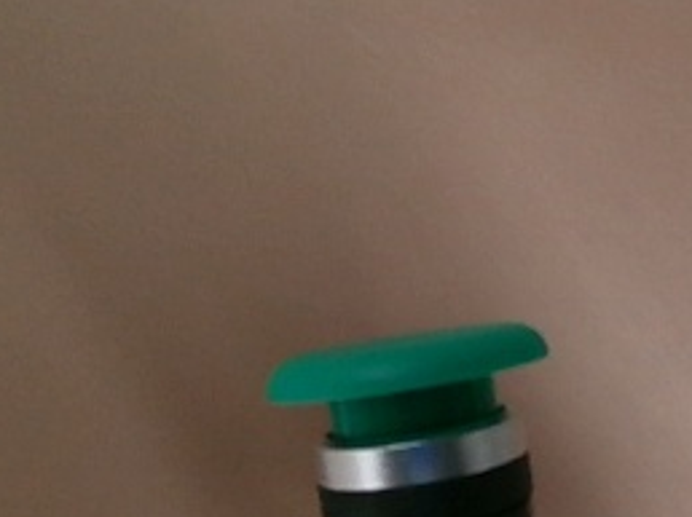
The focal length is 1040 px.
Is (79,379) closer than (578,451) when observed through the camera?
No

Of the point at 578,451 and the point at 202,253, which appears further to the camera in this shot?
the point at 202,253

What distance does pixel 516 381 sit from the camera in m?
0.293

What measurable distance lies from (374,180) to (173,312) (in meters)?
0.069

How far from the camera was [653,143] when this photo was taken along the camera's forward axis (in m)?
0.293

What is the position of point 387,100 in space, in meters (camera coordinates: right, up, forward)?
(0.013, 0.045, 0.308)

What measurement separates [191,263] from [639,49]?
0.143 meters

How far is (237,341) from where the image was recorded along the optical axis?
1.014ft

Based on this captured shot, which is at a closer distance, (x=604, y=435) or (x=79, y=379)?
(x=604, y=435)

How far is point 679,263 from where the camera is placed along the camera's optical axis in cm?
28.8

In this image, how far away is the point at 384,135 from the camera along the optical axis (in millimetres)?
307

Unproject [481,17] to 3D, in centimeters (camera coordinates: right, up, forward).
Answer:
(4.0, 6.9, 30.5)

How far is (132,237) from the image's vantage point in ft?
1.041

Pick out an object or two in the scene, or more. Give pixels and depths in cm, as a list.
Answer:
- green cap (409, 371): 12.8 cm

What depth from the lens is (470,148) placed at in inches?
11.89

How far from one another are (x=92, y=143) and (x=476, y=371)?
216mm

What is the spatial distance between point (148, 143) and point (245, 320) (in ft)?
0.190

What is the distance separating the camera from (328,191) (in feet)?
1.011
